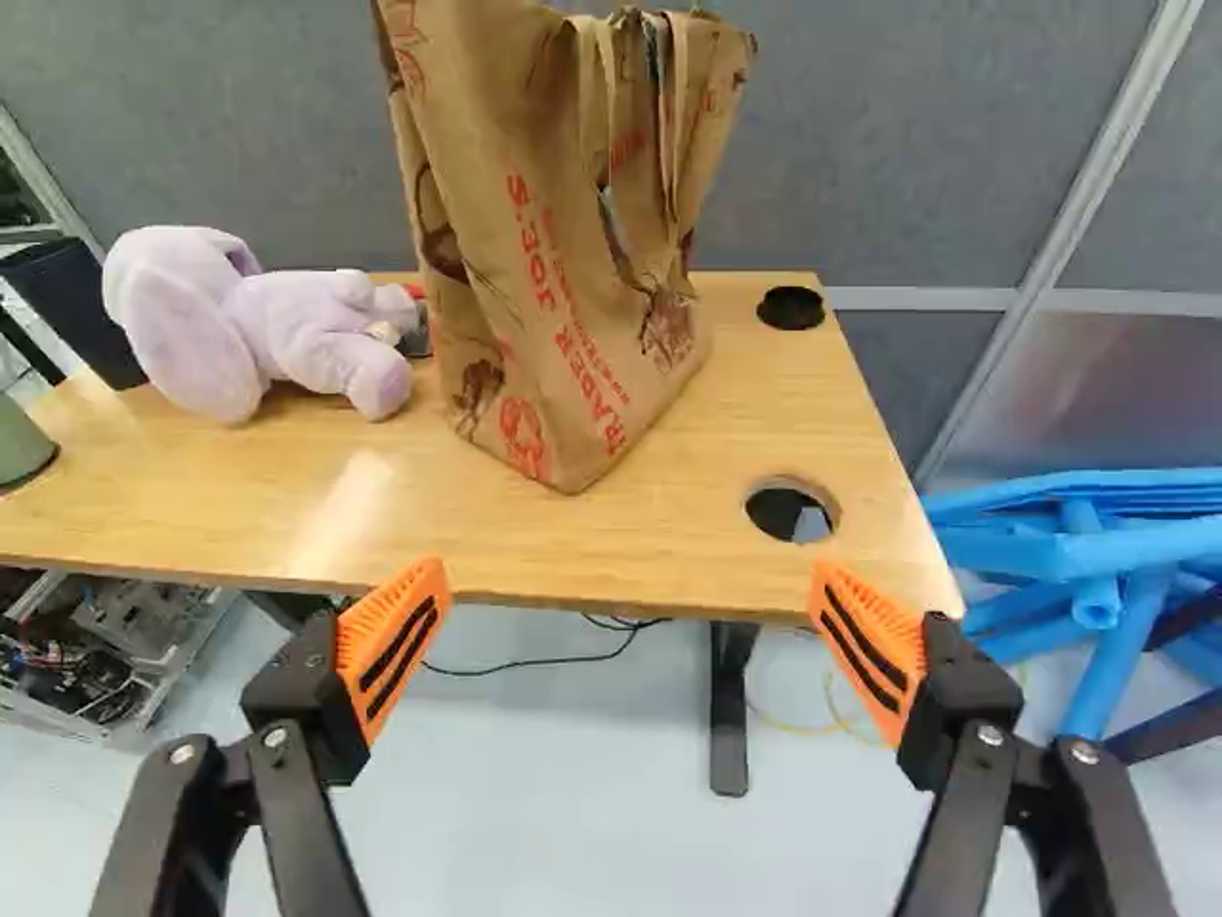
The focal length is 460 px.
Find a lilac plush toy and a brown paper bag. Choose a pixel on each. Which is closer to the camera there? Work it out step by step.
Lilac plush toy: at (218, 329), depth ≈ 44.4 cm
Brown paper bag: at (562, 138), depth ≈ 29.8 cm
Depths: 29.8 < 44.4
Answer: brown paper bag
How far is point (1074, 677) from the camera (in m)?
0.954
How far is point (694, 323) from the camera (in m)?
0.514
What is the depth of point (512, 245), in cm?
29.2
